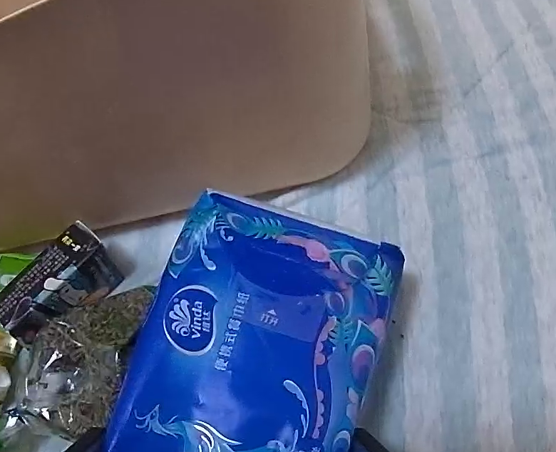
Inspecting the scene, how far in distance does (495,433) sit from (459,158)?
0.368ft

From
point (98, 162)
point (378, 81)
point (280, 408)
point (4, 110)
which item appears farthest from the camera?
point (378, 81)

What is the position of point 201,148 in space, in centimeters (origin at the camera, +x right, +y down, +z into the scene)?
(-2.7, -2.8, 19.0)

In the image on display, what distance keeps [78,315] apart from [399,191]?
132 mm

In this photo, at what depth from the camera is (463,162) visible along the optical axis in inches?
8.32

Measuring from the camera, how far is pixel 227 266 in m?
0.147

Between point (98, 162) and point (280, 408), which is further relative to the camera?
point (98, 162)

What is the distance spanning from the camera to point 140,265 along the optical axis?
0.703ft

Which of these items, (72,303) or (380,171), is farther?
(380,171)

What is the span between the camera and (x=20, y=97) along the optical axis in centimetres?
15.4

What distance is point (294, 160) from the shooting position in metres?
0.202

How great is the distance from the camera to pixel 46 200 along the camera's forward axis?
201 mm

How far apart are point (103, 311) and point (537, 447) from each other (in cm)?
15.6

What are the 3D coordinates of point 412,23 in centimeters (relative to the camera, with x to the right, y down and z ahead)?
(7.4, -11.3, 27.2)

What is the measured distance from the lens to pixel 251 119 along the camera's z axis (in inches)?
7.13

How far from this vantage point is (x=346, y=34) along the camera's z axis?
0.548 ft

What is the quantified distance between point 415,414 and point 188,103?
0.408 ft

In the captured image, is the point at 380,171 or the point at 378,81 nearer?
the point at 380,171

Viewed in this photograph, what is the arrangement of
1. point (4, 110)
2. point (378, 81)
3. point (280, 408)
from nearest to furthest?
point (280, 408), point (4, 110), point (378, 81)

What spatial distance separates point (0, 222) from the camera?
211mm

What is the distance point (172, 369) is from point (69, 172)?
95 millimetres

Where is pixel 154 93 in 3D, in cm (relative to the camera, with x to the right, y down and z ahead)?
(-3.9, -4.3, 16.4)

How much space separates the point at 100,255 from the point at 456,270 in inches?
5.27
